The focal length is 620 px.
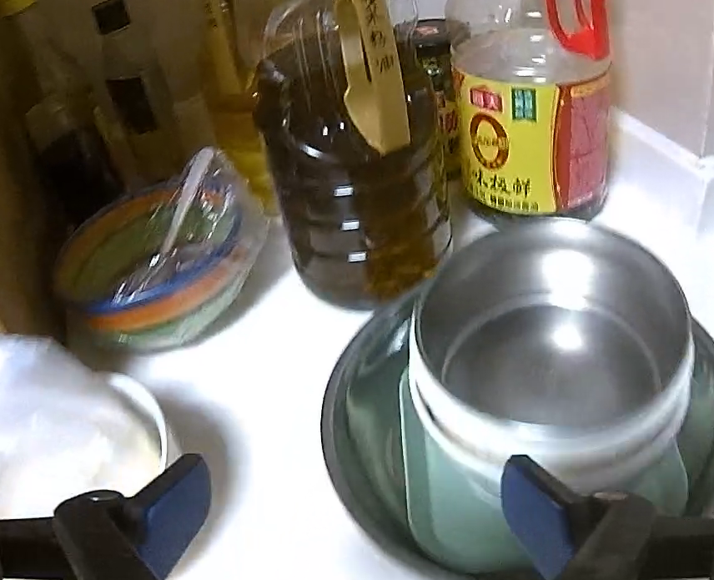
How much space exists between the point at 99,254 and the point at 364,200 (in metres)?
0.195

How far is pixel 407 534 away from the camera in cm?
25.8

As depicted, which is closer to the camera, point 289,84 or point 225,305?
point 289,84

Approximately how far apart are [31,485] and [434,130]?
0.905ft

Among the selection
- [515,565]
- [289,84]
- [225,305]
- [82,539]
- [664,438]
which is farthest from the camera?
[225,305]

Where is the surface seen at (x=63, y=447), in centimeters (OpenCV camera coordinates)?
(-12.3, 6.5, 23.4)

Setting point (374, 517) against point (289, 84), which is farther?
point (289, 84)

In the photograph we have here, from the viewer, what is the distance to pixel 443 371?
9.07 inches

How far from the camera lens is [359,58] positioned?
0.953ft

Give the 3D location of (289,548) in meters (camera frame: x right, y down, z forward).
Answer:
(-0.032, 0.123, 0.278)

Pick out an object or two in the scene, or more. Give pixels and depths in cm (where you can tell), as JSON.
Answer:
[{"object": "white bowl", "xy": [547, 452]}, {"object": "striped bowl", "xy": [160, 294], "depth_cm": 35.9}, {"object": "green plate", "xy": [439, 502]}, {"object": "shiny round steel bowl", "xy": [551, 340]}]

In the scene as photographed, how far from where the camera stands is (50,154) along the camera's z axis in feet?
1.510

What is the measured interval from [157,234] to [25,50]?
200 mm

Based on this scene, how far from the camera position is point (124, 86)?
1.578ft

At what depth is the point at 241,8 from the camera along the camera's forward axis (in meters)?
0.299

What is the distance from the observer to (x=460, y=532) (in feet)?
0.823

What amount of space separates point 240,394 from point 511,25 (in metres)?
0.278

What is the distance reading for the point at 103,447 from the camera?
0.805 feet
